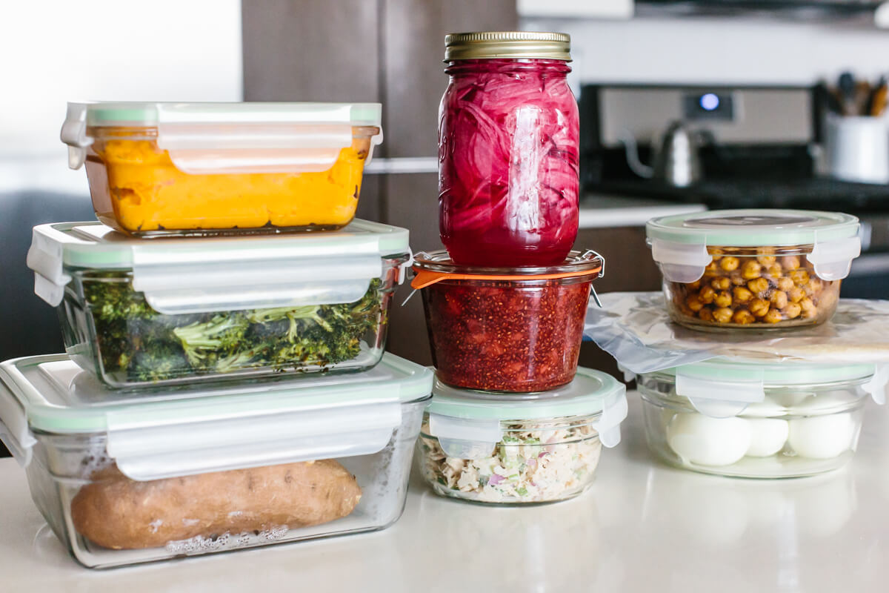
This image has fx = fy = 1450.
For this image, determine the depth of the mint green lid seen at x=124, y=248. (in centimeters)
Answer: 75.2 cm
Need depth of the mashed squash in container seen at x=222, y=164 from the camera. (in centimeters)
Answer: 78.6 cm
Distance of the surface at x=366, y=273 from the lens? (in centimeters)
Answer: 81.0 cm
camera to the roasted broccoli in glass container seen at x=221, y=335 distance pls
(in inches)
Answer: 30.8 in
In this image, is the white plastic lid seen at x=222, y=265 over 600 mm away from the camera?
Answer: yes
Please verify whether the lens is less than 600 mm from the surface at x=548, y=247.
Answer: no
